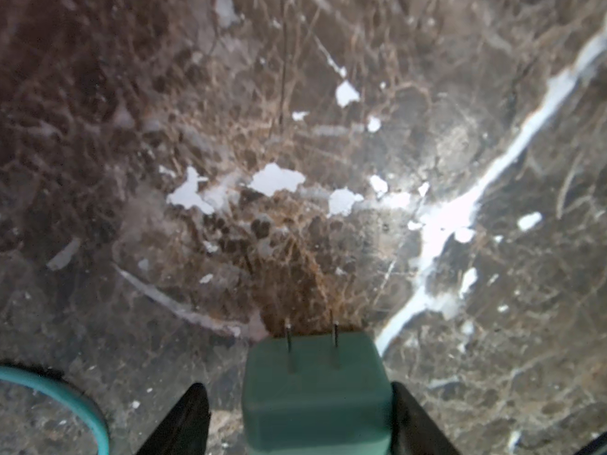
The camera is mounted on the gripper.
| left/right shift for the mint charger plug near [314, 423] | 0.005 m right. |
